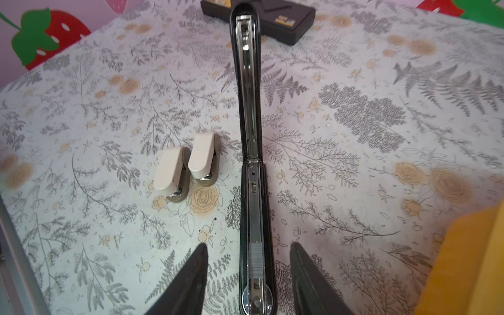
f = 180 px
(1) Should the TCP slide left or right to align with the black case @ (287, 19)?
Solution: Right.
(2) what's the forward distance to the black case @ (287, 19) from the fingertips along the tool axis
[centimeters]
Solution: 34.5 centimeters.
